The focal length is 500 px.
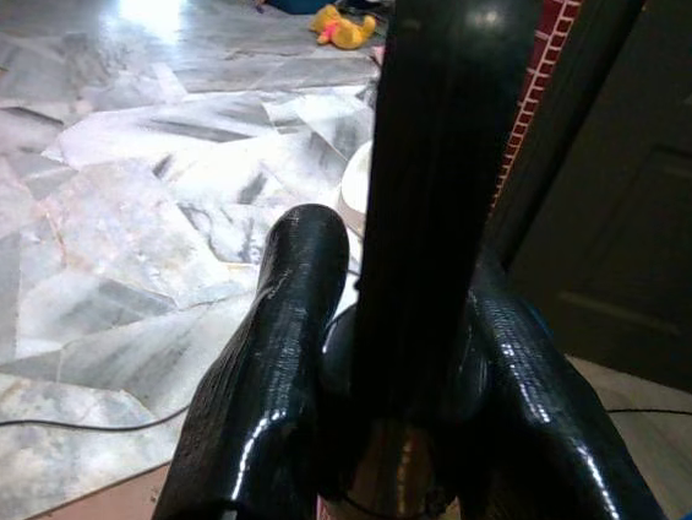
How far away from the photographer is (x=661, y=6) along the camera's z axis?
71.0 centimetres

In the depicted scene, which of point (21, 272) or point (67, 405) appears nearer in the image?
point (67, 405)

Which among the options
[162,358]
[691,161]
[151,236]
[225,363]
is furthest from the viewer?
[151,236]

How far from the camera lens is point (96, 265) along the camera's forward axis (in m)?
1.13

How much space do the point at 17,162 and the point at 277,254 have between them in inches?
61.69

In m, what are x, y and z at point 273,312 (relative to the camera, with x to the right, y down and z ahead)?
(-0.010, 0.007, 0.068)

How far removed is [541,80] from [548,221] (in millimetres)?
291

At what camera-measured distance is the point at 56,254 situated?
1133 millimetres

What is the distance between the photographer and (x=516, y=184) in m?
0.90

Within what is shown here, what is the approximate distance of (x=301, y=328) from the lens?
66 millimetres

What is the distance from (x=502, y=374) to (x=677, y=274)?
3.496 ft

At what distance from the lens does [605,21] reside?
0.72 metres

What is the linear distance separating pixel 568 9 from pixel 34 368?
3.572ft

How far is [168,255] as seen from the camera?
118.2cm

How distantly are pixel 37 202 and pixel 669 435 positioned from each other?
5.102 ft

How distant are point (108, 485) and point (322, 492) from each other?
0.89 metres

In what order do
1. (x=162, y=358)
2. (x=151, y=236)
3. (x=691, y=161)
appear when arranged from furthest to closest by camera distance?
(x=151, y=236) > (x=162, y=358) > (x=691, y=161)

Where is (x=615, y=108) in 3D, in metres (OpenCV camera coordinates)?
(0.447, -0.251, 0.814)

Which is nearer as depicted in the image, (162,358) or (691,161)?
(691,161)

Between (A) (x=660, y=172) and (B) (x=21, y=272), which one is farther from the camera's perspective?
(B) (x=21, y=272)

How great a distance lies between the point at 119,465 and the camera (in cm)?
82.8

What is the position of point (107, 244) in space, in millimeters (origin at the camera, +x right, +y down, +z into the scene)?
(-574, -37, 1178)

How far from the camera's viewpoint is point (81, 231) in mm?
1196
